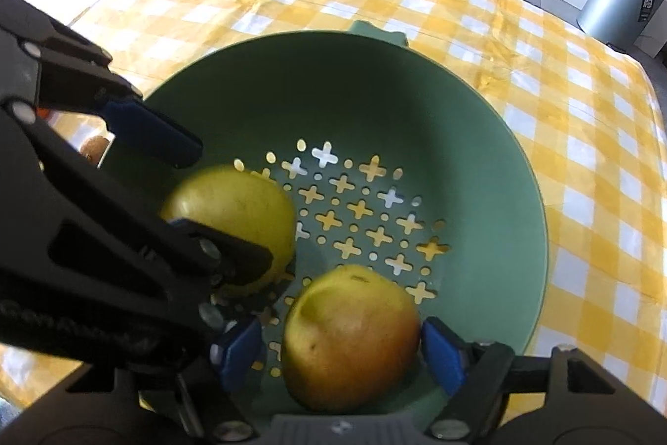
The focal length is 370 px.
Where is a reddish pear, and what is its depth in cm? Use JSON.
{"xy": [351, 343], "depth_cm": 12.3}
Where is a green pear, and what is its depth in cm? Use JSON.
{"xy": [230, 209], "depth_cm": 15.9}
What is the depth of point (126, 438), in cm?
4.9
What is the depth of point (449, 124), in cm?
18.5
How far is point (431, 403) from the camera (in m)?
0.13
